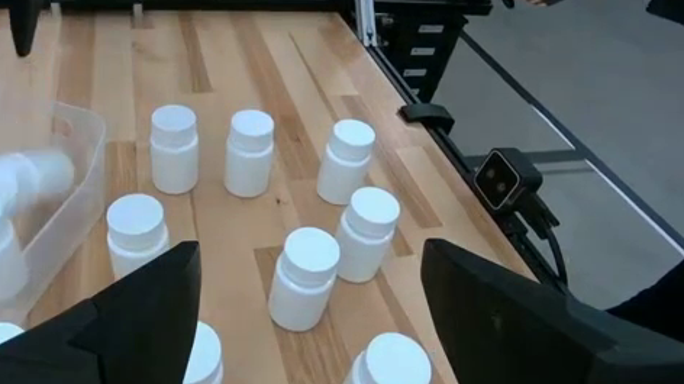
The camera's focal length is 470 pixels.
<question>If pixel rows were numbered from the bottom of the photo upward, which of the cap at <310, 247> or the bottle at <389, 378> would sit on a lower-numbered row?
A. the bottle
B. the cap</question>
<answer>A</answer>
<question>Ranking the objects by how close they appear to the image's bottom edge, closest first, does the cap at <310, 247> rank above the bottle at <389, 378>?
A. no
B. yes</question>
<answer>A</answer>
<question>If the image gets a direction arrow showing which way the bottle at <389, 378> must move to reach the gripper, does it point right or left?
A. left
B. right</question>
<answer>A</answer>
